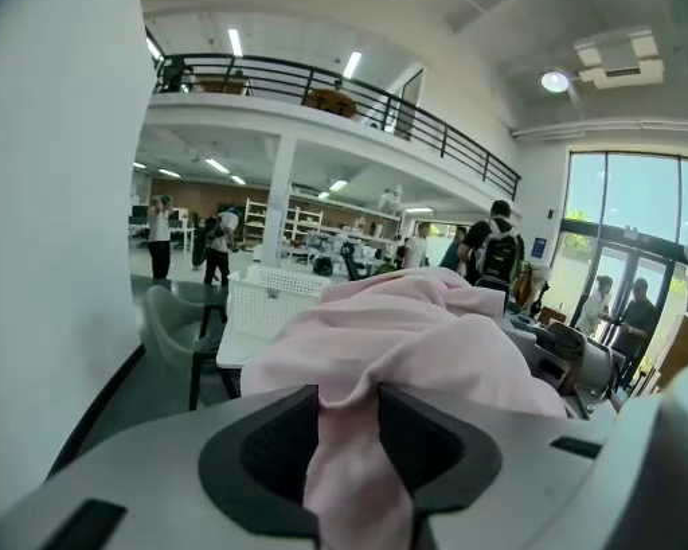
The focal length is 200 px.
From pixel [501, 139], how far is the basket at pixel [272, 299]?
20.5 feet
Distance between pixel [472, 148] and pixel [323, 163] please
11.0 feet
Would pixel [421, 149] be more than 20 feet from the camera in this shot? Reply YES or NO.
NO
